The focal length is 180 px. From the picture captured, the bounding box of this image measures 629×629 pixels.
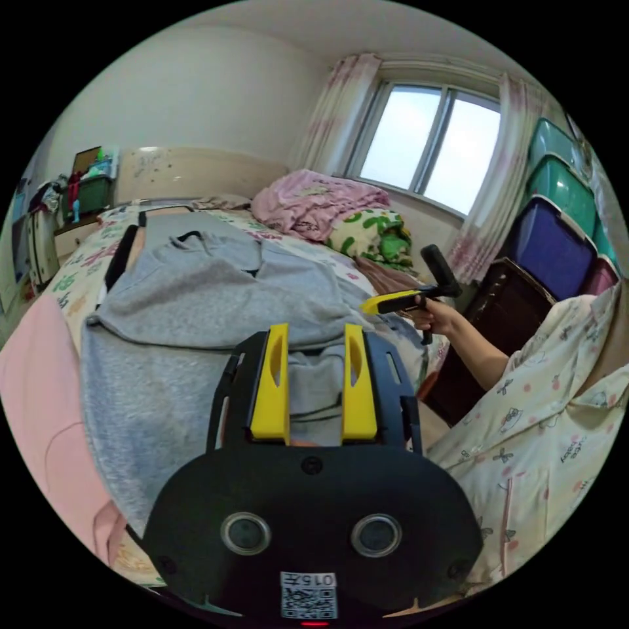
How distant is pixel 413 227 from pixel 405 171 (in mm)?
741

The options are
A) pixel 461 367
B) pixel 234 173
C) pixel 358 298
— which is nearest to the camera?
pixel 358 298

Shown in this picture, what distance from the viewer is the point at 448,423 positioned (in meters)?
0.931

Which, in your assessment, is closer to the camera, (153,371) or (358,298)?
(153,371)

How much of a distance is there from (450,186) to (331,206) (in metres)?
1.318

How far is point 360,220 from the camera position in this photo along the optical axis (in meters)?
1.054

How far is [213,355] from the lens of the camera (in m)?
0.249

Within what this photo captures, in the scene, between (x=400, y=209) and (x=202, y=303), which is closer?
(x=202, y=303)

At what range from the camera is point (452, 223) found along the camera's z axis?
1178mm

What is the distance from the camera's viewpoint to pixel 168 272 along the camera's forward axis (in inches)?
14.69

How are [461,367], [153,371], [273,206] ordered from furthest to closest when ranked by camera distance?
[273,206], [461,367], [153,371]

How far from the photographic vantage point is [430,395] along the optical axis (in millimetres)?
1018

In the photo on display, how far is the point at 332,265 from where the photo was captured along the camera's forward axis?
0.812 m

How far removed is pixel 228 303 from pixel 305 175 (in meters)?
1.650

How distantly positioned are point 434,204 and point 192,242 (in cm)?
179.2

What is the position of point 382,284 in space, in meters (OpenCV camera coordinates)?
(0.281, -0.156, 0.744)

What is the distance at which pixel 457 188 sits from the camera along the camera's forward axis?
3.843 ft

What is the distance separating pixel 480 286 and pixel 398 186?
1.355m

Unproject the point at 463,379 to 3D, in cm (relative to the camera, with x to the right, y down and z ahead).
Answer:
(85.6, 33.8, 83.9)

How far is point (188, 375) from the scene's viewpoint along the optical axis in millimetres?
210

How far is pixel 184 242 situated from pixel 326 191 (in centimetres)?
109.1

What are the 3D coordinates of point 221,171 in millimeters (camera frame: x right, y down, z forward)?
(-1121, -1746, 1565)

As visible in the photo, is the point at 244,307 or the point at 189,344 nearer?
the point at 189,344
